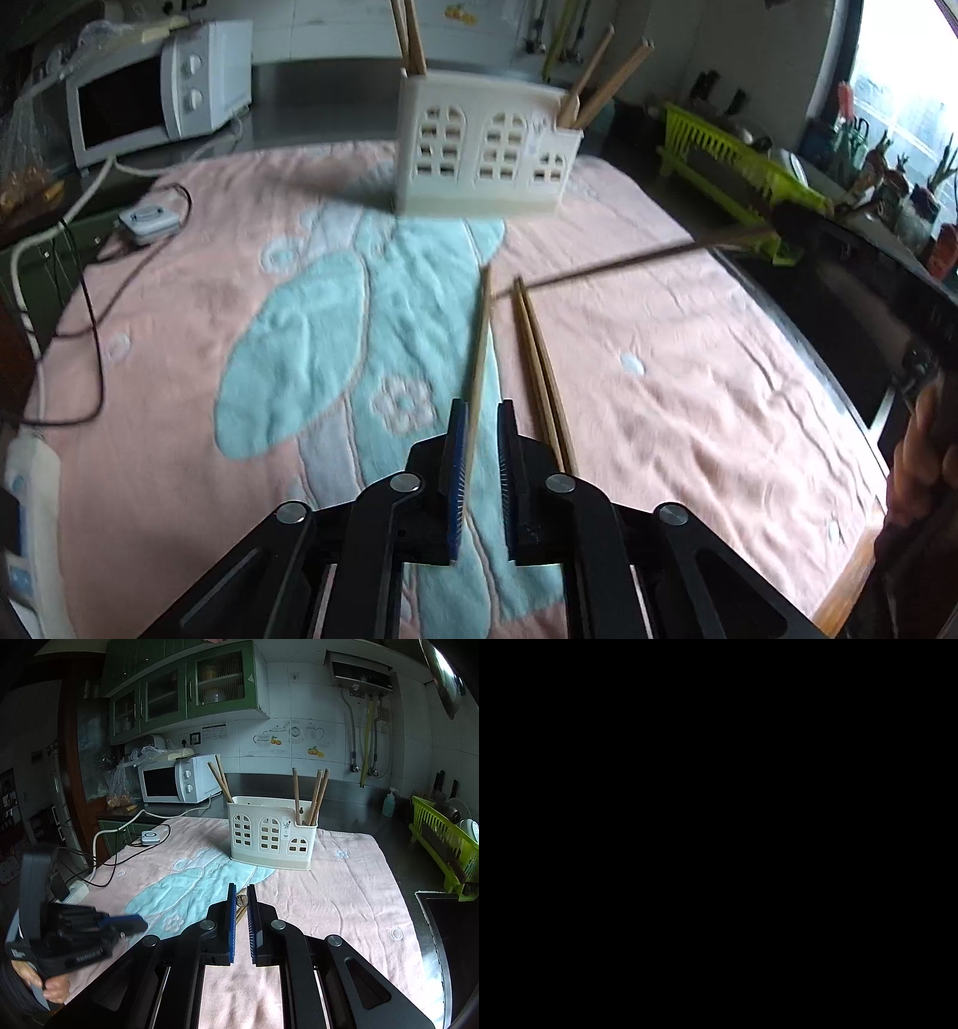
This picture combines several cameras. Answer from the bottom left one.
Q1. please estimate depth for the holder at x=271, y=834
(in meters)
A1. approximately 0.383m

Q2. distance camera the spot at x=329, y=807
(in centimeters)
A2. approximately 86.8cm

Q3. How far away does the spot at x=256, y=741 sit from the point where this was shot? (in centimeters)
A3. approximately 101.5cm

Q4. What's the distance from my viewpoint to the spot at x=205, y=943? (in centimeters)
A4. approximately 7.2cm

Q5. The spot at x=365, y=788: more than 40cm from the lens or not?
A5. yep

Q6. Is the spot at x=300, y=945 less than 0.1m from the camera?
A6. yep

